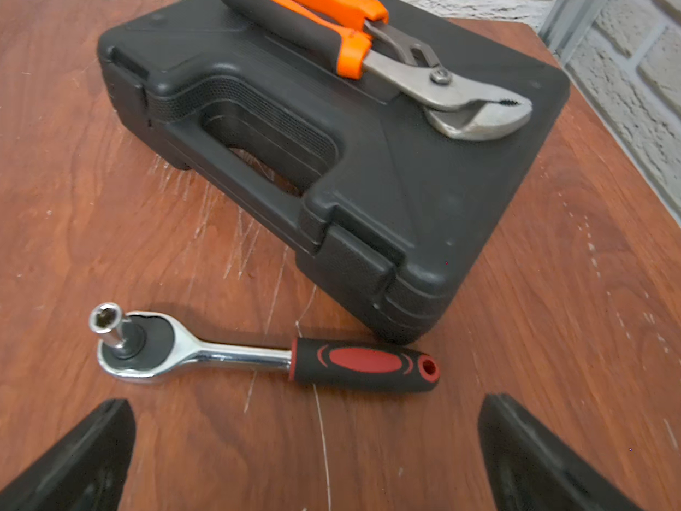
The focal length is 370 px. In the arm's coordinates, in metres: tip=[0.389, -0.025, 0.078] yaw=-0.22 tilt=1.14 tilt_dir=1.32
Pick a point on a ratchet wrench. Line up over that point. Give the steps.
Ratchet wrench: pixel (233, 357)
Spot straight below the gripper: (300, 458)
Offset right in the image ≈ -0.030 m
Offset up in the image ≈ 0.032 m
Image right, in the arm's axes = (cos(yaw), sin(yaw)) = (cos(-0.22), sin(-0.22)) = (0.976, -0.218)
Image up, in the arm's axes = (-sin(yaw), cos(yaw)) = (0.218, 0.976)
Move = offset right · image right + offset up · image up = -0.030 · (0.976, -0.218) + 0.032 · (0.218, 0.976) = (-0.022, 0.038) m
Goal = tip + move = (0.389, -0.025) + (-0.022, 0.038) = (0.367, 0.013) m
Length of the move = √((-0.022)² + 0.038²) = 0.044 m
Lined up before the move (within 0.02 m)? 0.044 ≥ 0.02, so no
